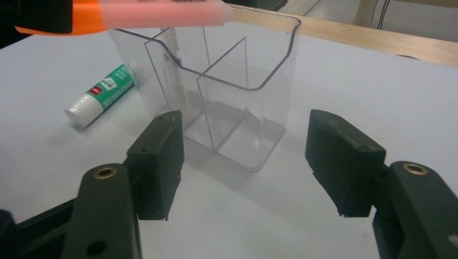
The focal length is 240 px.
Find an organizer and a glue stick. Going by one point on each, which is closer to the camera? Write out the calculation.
Organizer: at (228, 72), depth ≈ 17.6 cm
Glue stick: at (108, 89), depth ≈ 25.4 cm
Comparison: 17.6 < 25.4
Closer: organizer
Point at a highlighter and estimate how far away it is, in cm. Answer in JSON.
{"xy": [100, 15], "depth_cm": 12.5}
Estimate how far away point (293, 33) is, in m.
0.142
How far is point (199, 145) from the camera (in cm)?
21.8
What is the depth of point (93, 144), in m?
0.230
